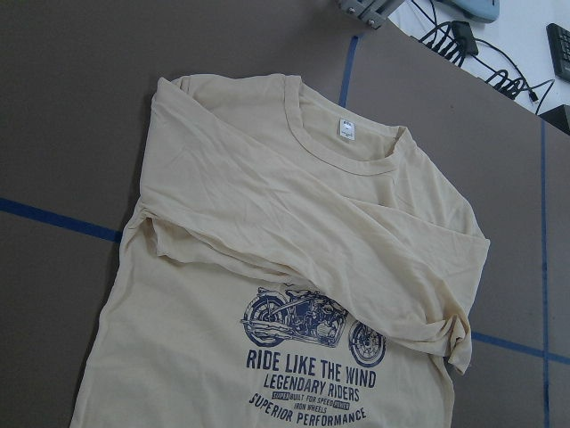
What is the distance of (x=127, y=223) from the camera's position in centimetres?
37.0

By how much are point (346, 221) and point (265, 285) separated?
0.125 meters

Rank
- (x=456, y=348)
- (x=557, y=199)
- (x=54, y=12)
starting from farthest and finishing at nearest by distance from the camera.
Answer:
(x=557, y=199) > (x=456, y=348) > (x=54, y=12)

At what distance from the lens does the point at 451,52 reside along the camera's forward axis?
30.91 inches

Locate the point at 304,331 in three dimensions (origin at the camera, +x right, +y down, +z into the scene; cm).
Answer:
(1.9, 11.8, 42.6)

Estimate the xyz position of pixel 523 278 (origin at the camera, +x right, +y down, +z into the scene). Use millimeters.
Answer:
(350, 91, 608)

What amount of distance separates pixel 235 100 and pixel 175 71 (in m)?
0.067

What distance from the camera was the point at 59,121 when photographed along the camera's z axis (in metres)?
0.363

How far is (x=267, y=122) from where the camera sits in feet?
1.513

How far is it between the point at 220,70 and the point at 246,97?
0.040 m

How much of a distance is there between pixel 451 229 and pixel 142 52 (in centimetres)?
43.4

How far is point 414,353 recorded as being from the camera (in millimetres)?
484

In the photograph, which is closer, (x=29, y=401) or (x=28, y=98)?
(x=29, y=401)

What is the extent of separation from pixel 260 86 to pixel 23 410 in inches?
14.53

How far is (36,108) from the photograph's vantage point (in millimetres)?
356

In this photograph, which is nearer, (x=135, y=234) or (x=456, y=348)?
(x=135, y=234)

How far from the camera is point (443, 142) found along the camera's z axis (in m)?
0.593

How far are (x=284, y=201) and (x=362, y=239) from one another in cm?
10.5

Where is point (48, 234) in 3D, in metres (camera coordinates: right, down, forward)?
(-0.194, 0.015, 0.339)

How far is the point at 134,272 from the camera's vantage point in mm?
361

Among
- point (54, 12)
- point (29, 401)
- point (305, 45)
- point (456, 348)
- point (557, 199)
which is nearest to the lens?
point (29, 401)

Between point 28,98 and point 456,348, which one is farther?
point 456,348

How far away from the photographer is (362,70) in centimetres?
54.9
